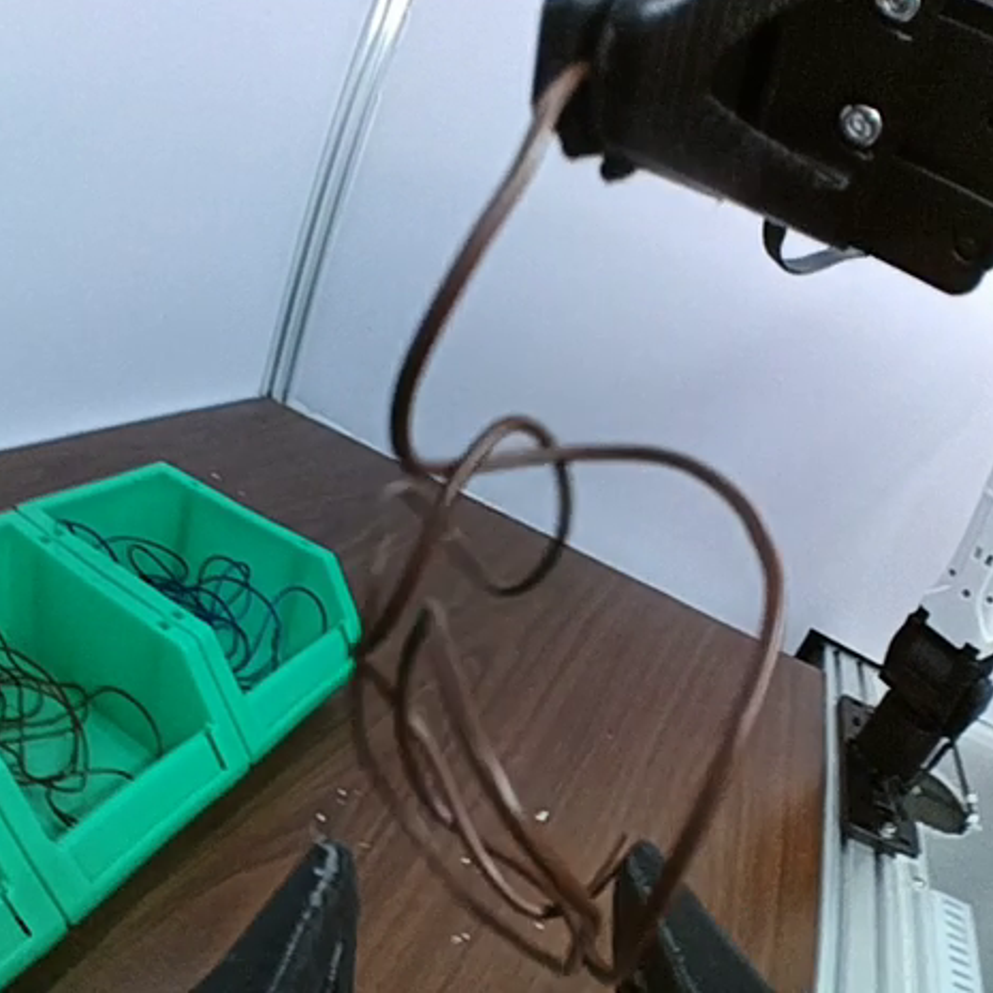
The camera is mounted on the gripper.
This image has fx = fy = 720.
What is the remaining forward travel for the fingers to reach the green bin located at (152, 502) (millimetres)?
Answer: Approximately 321 mm
How far is the green bin located at (152, 502) displaced sideways from the gripper fingers (millimetres)?
Answer: Left: 210 mm
